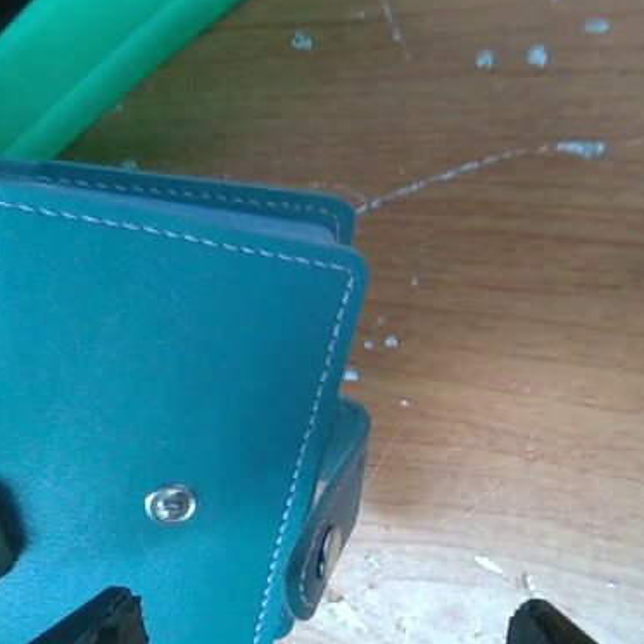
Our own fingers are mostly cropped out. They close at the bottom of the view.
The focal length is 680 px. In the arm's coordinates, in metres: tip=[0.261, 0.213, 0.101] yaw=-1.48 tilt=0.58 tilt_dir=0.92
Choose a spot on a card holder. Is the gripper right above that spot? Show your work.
Card holder: at (121, 342)
Spot straight below the gripper: (487, 483)
Error right in the image ≈ -0.036 m
Error up in the image ≈ 0.039 m
Image right, in the arm's axes = (cos(yaw), sin(yaw)) = (cos(-1.48), sin(-1.48)) = (0.091, -0.996)
Image up, in the arm's axes = (-sin(yaw), cos(yaw)) = (0.996, 0.091)
Move = error right × image right + error up × image up = -0.036 × (0.091, -0.996) + 0.039 × (0.996, 0.091) = (0.036, 0.039) m
Goal = tip + move = (0.261, 0.213) + (0.036, 0.039) = (0.297, 0.252) m
Length of the move = √(0.036² + 0.039²) = 0.053 m
Lined up (within 0.02 m)? 0.053 ≥ 0.02, so no
